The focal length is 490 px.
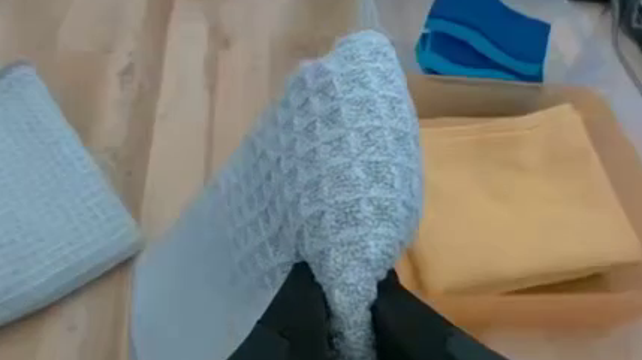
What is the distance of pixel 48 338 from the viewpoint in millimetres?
274

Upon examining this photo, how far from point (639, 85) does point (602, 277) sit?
28.8 centimetres

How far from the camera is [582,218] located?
346 mm

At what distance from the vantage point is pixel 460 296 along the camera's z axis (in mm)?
299

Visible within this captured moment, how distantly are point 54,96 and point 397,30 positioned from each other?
0.332m

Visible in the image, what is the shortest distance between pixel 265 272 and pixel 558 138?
33.3 centimetres

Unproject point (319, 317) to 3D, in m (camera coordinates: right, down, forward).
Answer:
(0.000, 0.022, 0.077)

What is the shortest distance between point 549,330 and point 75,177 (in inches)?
13.45

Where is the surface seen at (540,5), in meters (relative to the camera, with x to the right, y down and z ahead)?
(0.210, -0.167, 0.476)

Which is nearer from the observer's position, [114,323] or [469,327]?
[114,323]

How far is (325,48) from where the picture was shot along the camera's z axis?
0.484 meters

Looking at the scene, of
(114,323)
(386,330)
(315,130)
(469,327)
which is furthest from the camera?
(469,327)

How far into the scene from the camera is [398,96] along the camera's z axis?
0.107 metres

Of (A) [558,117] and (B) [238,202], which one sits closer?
(B) [238,202]

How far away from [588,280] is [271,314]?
35.3 cm

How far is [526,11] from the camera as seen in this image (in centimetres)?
47.5

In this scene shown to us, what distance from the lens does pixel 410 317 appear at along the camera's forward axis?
0.078 m

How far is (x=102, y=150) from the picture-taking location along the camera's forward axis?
1.184 ft

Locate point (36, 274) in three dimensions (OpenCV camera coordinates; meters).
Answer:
(-0.167, 0.055, 0.276)

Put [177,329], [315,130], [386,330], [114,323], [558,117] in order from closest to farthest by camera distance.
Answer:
[386,330] < [315,130] < [177,329] < [114,323] < [558,117]

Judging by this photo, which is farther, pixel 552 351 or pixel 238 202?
pixel 552 351

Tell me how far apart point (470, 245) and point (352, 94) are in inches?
9.33

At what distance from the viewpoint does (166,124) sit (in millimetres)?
388
